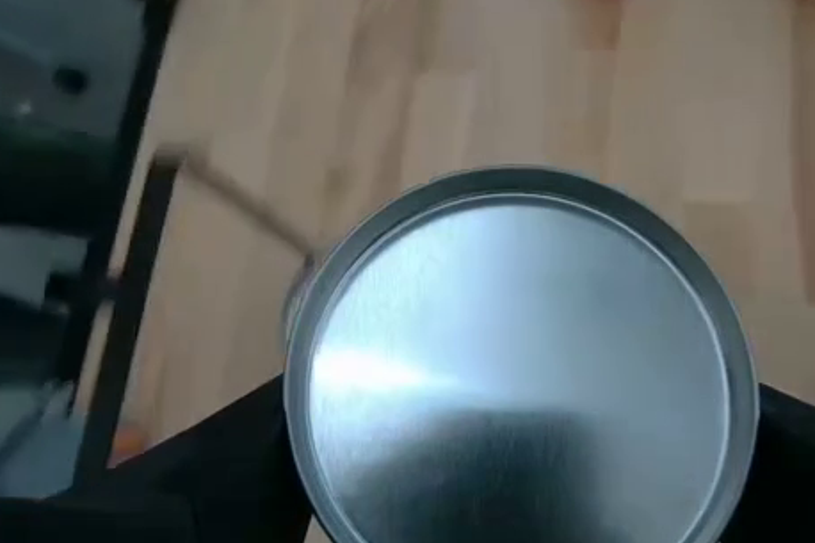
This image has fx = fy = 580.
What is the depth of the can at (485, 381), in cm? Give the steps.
Real size ≈ 6.5 cm
Endpoints: (283, 381), (755, 381)
Size in pixels = 755 − 283 = 472 px
Distance = focal length × real size ÷ size in pixels = 580 × 6.5 ÷ 472 = 8.0 cm
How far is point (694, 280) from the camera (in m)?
0.082
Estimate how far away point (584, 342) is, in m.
0.080
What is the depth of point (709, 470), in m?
0.075
